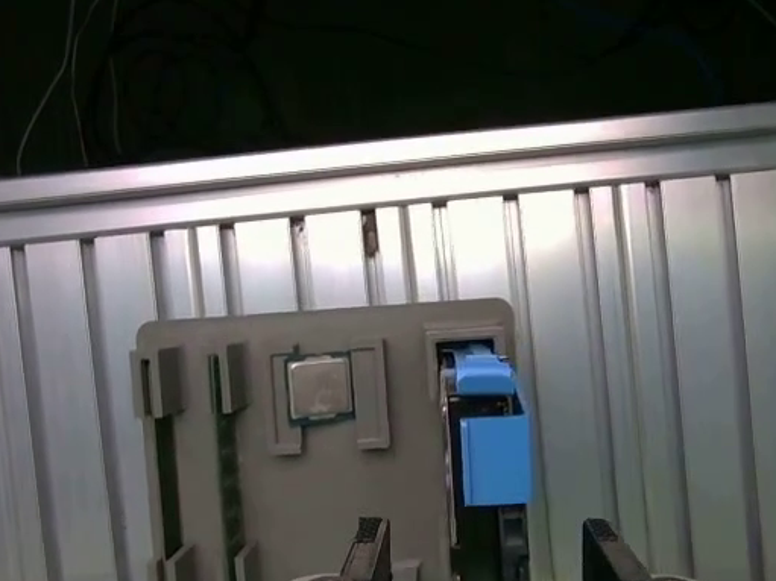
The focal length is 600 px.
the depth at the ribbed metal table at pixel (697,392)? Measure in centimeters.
33.7 centimeters

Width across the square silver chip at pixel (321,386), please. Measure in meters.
0.033 meters

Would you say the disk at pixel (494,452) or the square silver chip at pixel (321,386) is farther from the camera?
the square silver chip

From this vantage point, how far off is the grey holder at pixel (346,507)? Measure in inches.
13.0 inches

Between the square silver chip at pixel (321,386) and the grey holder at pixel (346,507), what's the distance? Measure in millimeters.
70 millimeters

